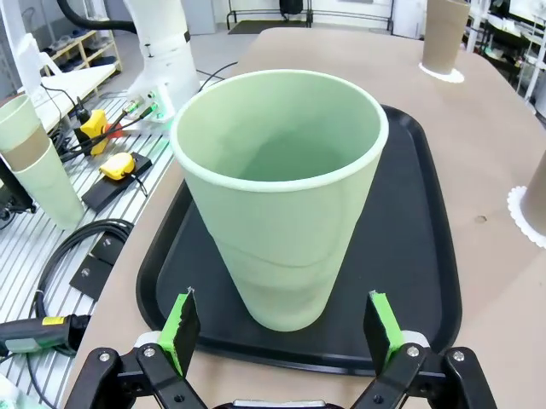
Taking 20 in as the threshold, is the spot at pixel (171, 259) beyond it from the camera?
nope

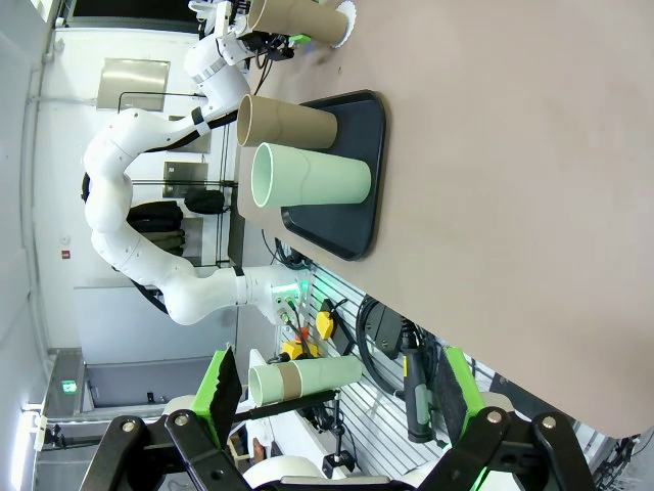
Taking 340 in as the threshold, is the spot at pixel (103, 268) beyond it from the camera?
nope

